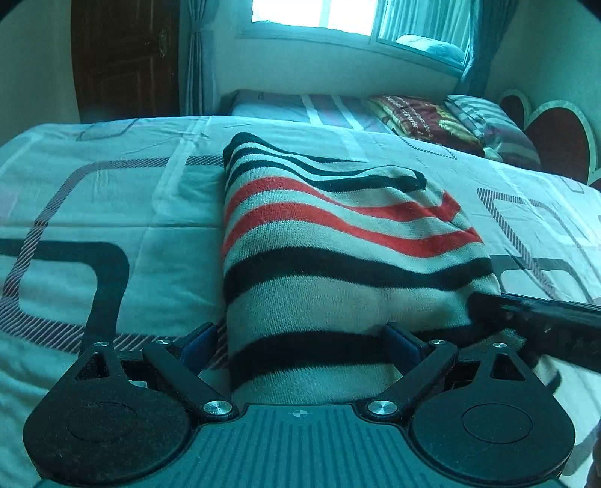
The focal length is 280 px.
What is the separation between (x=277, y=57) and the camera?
1.42m

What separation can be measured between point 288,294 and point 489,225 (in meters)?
0.32

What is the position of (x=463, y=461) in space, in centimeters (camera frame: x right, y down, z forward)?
(3.2, 4.1, 3.8)

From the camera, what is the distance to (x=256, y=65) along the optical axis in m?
1.43

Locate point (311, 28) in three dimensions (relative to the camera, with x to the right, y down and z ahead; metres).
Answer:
(0.057, -1.430, 1.306)

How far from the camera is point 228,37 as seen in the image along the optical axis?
1.26 meters

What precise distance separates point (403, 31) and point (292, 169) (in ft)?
10.58

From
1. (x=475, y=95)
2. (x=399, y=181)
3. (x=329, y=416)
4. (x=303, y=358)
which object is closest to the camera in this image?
(x=329, y=416)

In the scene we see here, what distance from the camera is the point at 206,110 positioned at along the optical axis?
1.45 m

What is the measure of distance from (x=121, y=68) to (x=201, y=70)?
635mm

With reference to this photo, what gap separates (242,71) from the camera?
1.45 metres

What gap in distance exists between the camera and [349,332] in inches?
5.23

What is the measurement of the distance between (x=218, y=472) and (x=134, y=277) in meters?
0.19

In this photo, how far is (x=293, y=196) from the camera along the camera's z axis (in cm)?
18.0

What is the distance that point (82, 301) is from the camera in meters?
0.17

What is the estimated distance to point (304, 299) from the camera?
0.441ft

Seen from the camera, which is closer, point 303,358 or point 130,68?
point 303,358

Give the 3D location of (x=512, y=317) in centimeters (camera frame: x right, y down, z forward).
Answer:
(12.8, 3.6, 13.3)

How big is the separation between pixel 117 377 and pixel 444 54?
263.1 cm

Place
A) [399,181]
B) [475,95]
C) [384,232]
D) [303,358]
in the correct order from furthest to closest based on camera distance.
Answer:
[475,95] > [399,181] > [384,232] > [303,358]

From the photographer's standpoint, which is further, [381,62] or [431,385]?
[381,62]

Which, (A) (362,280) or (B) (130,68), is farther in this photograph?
(B) (130,68)

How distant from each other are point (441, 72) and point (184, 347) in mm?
2260
